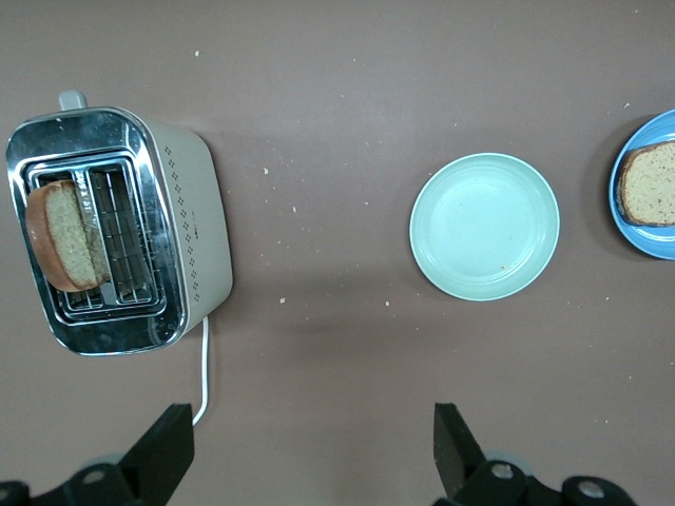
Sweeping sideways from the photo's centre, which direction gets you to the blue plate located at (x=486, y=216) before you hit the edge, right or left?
Right.
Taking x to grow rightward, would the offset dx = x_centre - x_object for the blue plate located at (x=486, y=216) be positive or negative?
Negative.
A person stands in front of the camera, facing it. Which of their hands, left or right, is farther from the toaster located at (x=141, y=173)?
Left.
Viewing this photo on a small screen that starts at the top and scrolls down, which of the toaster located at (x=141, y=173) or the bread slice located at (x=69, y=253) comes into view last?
The bread slice.
